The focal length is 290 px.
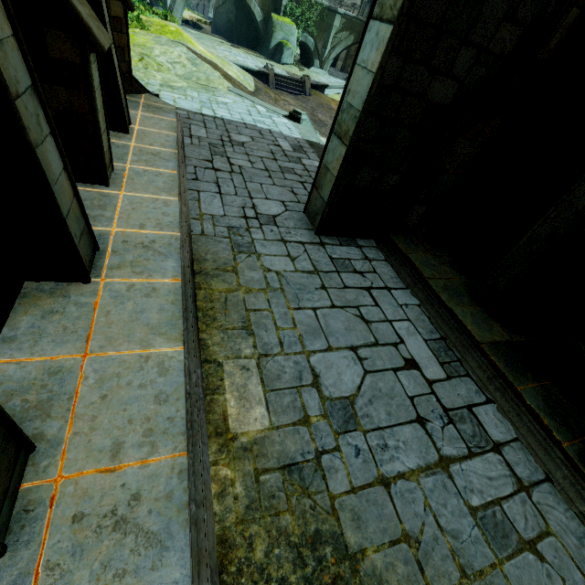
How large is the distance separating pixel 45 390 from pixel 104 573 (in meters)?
1.56

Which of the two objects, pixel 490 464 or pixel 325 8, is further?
pixel 325 8

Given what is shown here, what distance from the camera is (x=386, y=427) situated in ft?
12.0

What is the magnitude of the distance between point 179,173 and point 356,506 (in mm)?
6754

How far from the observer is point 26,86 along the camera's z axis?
255cm

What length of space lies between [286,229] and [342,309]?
234cm

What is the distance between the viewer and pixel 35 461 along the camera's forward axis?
229 centimetres

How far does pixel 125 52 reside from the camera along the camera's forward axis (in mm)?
8266

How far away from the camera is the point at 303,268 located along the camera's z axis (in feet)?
18.1

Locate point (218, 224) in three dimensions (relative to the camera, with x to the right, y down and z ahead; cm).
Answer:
(-148, -135, 580)

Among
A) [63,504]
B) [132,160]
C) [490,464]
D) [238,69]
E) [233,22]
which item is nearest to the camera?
[63,504]

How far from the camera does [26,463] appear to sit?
7.39 feet

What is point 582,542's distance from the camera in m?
3.30

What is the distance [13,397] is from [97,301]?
1227 mm

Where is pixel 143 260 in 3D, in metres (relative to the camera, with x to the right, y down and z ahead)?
(-2.11, -0.46, 4.15)

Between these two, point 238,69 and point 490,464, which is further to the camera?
point 238,69

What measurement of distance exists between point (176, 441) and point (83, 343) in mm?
1459

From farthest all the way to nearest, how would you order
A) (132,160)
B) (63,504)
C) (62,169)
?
(132,160)
(62,169)
(63,504)

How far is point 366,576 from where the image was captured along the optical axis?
2572mm

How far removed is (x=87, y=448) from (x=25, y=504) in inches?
17.9

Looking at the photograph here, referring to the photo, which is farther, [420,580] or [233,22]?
[233,22]

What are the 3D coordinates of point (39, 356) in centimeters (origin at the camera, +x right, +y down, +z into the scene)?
(-247, 62, 286)

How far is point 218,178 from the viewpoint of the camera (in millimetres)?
7191
